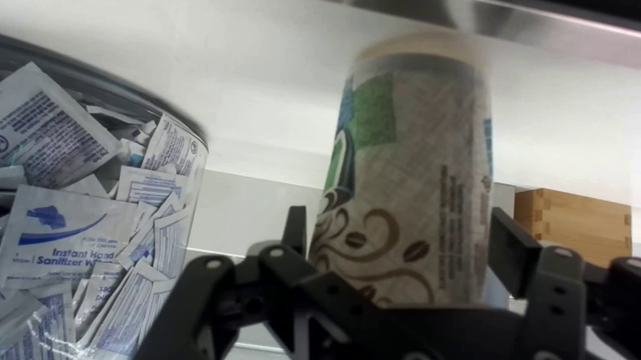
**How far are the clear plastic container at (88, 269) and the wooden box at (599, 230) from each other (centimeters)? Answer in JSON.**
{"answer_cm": 37.4}

